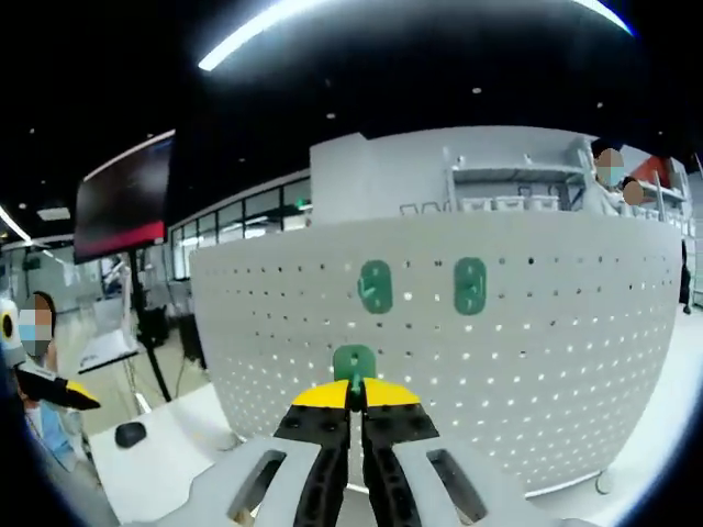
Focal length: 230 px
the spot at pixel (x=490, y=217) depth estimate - 6.0 inches
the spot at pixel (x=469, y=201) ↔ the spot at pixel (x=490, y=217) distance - 76.3 inches
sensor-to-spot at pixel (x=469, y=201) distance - 70.1 inches
